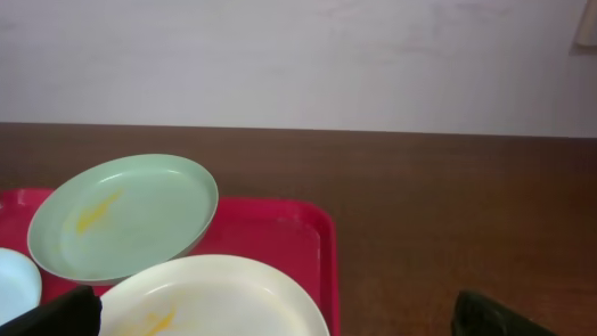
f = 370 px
> Which sideways move, left or right, gets the gripper away from the white plate at (211, 317)?
(A) right
(B) left
(A)
> Would the fingertips undershoot the level of the white plate at (211, 317) were the gripper moved 0.3 m forward along its axis?
(A) No
(B) Yes
(A)
> Would a 0.12 m advance of the gripper push its fingertips past the spot where they're even with the red tray at (283, 223)?
(A) No
(B) Yes
(A)
> Using the red tray at (283, 223) as the anchor, which vertical direction in the image is the white plate at (211, 317)? Pick up or down.
(A) up
(B) down
(B)
